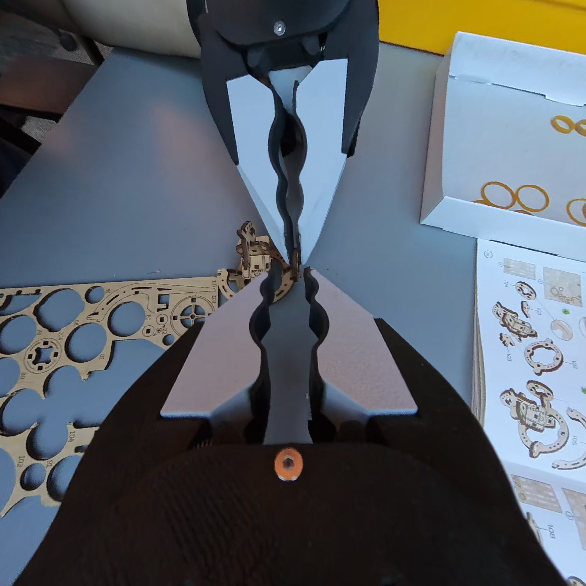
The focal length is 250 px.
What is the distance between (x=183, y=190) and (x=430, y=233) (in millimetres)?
205

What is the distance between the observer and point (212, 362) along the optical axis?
78mm

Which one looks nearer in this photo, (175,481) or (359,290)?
(175,481)

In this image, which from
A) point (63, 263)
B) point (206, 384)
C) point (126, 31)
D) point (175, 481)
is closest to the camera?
point (175, 481)

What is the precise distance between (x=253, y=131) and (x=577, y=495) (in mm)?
279

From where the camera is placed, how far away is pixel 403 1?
0.231 meters

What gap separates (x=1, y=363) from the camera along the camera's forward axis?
15.9 centimetres

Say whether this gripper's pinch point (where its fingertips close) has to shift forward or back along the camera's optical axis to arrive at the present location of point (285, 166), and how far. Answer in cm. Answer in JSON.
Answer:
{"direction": "forward", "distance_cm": 6.1}

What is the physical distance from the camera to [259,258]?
0.155 meters

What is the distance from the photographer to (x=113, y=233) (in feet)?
0.624

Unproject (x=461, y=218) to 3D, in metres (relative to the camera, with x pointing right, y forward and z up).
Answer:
(0.125, 0.183, 0.055)

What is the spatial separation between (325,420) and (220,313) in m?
0.104

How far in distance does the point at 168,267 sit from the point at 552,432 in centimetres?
27.3

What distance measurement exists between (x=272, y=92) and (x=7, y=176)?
255 millimetres

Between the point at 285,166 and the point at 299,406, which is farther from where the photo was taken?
the point at 285,166

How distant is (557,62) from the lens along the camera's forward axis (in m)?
0.223

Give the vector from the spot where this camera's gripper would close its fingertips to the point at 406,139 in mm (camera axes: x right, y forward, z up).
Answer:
(106, 74, 129)

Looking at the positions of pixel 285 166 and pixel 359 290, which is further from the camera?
pixel 285 166

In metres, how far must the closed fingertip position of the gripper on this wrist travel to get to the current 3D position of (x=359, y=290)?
0.061

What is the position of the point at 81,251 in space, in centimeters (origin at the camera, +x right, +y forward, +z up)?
(-15.9, 18.5, 3.1)

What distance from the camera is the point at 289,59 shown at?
0.429 feet

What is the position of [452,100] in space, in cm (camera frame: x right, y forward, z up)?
(15.7, 24.2, 18.9)

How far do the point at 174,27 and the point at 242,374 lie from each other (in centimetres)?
30.4

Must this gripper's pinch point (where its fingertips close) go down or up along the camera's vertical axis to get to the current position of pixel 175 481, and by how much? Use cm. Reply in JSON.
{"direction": "down", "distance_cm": 5.0}

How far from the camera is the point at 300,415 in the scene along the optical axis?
6.18 inches

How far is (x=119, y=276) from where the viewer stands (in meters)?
0.180

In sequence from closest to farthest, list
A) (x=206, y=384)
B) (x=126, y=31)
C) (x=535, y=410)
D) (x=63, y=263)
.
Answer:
(x=206, y=384) < (x=535, y=410) < (x=63, y=263) < (x=126, y=31)
